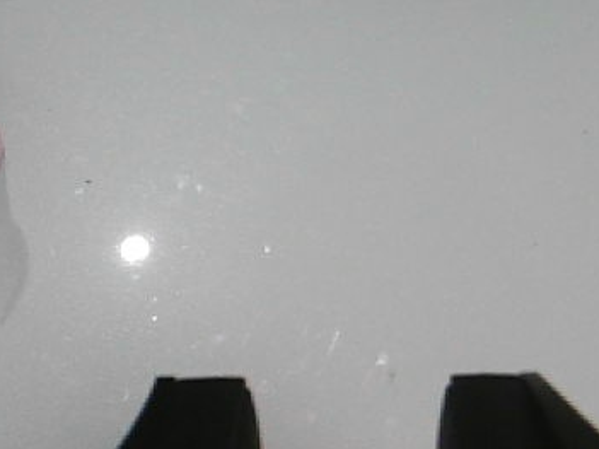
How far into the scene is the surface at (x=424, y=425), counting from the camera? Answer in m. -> roughly 0.37 meters
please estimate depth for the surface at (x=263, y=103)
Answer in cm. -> roughly 47 centimeters
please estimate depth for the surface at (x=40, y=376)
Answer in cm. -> roughly 38 centimeters
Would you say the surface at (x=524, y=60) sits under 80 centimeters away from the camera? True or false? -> true
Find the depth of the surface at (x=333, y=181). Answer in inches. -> roughly 17 inches
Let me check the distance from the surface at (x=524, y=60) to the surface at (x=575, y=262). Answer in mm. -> roughly 139 millimeters
